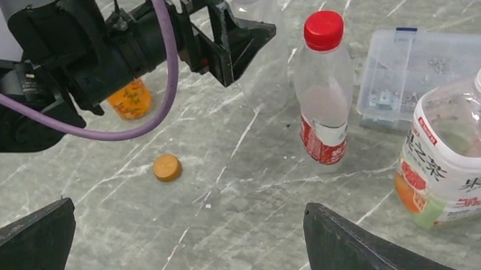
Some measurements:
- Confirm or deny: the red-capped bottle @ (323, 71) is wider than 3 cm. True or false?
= true
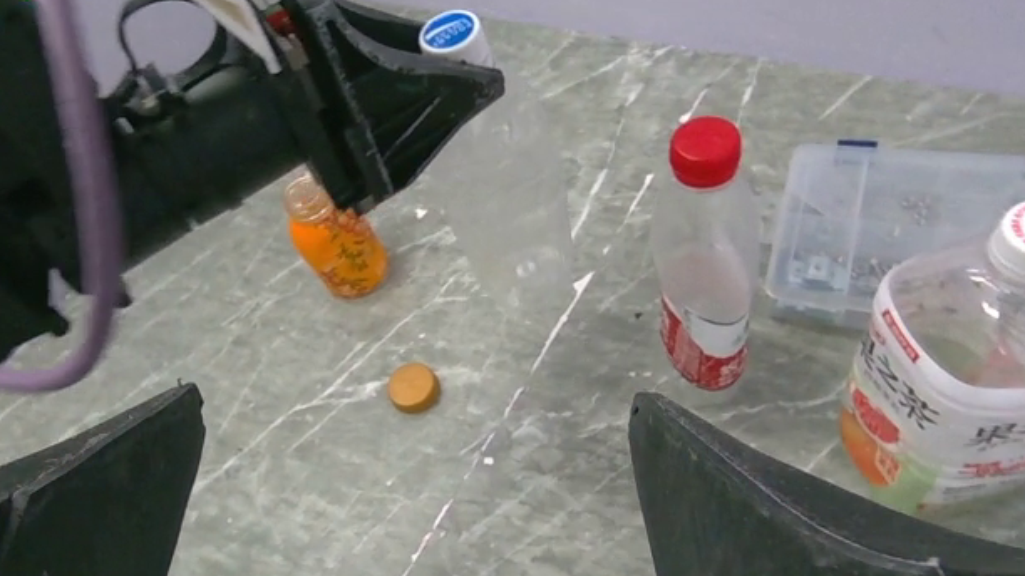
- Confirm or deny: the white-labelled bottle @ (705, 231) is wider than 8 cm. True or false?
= false
